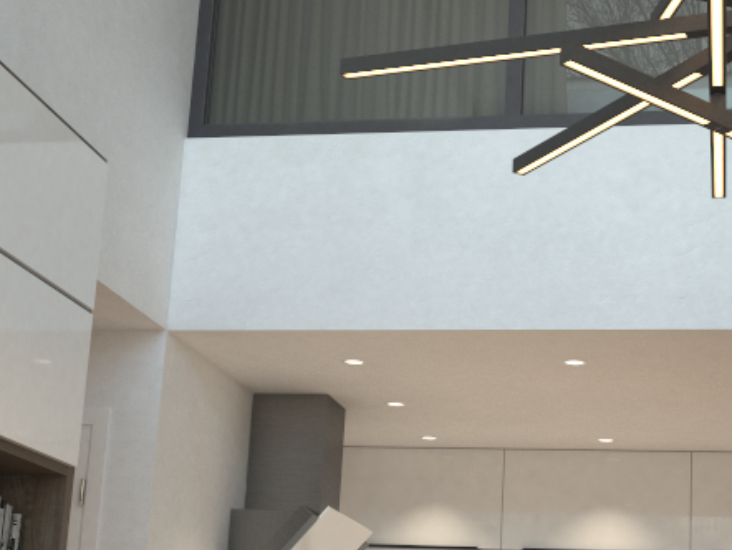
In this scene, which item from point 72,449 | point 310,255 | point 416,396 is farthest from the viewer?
point 416,396

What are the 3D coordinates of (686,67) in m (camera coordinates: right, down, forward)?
(0.47, -0.31, 2.18)

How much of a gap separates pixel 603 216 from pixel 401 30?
1024mm

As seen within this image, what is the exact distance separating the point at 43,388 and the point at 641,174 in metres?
2.26

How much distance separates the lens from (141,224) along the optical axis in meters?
4.87

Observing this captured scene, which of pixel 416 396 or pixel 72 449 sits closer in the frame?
pixel 72 449

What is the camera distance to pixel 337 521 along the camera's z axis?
5691 millimetres

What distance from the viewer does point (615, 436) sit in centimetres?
636

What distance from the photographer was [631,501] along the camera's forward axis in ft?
21.5

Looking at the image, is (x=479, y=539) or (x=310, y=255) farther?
(x=479, y=539)

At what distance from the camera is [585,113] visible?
4.97 metres

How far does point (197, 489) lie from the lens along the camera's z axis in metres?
5.32

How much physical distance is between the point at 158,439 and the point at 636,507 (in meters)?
2.55

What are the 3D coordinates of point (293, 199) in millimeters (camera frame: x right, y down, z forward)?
(-245, -255, 5097)

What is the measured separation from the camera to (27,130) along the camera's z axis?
11.0 feet

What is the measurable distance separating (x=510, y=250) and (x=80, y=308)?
1.73 metres

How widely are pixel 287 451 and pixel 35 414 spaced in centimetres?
256

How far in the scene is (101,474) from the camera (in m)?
4.95

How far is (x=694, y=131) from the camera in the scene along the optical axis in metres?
4.84

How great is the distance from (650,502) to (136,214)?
9.58 ft

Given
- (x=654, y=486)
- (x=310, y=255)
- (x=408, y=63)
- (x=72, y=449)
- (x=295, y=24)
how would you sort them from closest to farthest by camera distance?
(x=408, y=63)
(x=72, y=449)
(x=310, y=255)
(x=295, y=24)
(x=654, y=486)

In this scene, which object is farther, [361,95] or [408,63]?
[361,95]

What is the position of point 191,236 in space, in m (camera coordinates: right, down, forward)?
(-0.60, -0.13, 5.15)
